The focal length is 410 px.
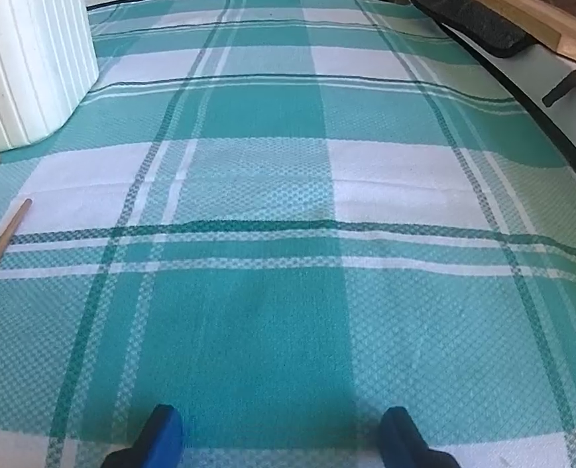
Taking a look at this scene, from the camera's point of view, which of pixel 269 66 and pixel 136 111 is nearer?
pixel 136 111

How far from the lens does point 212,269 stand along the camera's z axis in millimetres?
159

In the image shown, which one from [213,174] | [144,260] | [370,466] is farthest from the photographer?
[213,174]

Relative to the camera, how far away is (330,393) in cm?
12.2

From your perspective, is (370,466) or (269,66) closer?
(370,466)

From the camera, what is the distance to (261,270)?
15.9 cm

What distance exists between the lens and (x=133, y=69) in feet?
1.058

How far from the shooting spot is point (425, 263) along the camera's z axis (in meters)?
0.163

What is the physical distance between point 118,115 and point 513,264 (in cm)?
25.5

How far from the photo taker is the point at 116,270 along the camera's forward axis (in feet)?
0.519

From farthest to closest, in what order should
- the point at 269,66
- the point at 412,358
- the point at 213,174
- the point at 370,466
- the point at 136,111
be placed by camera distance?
the point at 269,66
the point at 136,111
the point at 213,174
the point at 412,358
the point at 370,466

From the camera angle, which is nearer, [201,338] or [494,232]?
[201,338]

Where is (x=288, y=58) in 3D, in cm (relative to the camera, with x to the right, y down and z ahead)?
(0.1, -15.2, 32.8)

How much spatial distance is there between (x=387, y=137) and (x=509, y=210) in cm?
8.3

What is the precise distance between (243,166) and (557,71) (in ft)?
0.789

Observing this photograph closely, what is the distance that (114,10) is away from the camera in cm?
51.6

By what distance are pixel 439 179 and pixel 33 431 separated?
0.217m

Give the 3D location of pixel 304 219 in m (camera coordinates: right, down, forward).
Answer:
(0.007, -0.006, 0.180)

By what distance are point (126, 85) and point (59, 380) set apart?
0.821 ft

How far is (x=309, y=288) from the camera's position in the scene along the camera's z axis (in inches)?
6.02

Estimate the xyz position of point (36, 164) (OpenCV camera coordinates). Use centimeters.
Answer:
(-15.7, -5.0, 22.0)

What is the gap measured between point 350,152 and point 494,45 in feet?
0.732

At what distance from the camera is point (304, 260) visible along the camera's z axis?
0.534 feet
